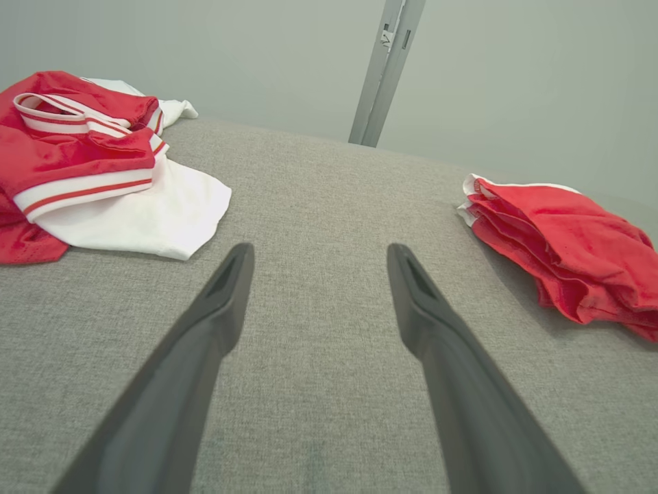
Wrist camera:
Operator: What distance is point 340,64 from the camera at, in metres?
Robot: 0.678 m.
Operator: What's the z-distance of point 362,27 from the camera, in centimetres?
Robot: 64.1 cm.
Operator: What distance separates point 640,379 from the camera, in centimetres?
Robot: 24.1 cm.
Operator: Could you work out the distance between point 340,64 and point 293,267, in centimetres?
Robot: 59.2 cm.
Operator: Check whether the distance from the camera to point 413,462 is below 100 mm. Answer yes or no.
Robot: No.
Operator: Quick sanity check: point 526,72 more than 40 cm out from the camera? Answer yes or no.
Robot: Yes.
